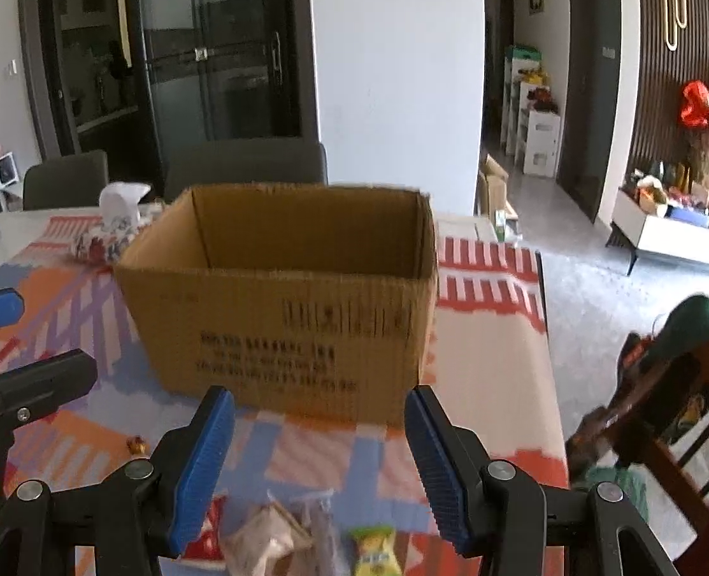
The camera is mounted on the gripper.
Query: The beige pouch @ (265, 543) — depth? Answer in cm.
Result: Roughly 20.2 centimeters.
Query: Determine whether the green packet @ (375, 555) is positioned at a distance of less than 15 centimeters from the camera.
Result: No.
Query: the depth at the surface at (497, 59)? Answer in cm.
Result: Roughly 382.4 centimeters.
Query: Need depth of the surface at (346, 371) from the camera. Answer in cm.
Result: Roughly 27.7 centimeters.
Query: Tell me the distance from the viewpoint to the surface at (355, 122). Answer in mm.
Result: Roughly 1342 millimeters.
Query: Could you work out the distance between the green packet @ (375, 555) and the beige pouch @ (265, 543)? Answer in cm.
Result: Roughly 7.2 centimeters.
